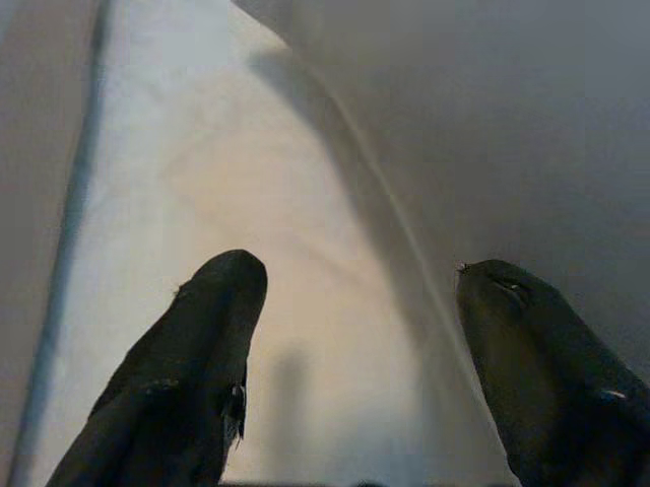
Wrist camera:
Input: Tell me which of the spot at pixel (159,209) and the spot at pixel (554,331) is more distant from the lens.
Output: The spot at pixel (159,209)
Input: Can you tell me whether the spot at pixel (212,314) or the spot at pixel (378,327) is closer to the camera?
Output: The spot at pixel (212,314)
Input: Please report the distance between the lens and the spot at pixel (205,102). I need it in m.
Output: 0.340 m
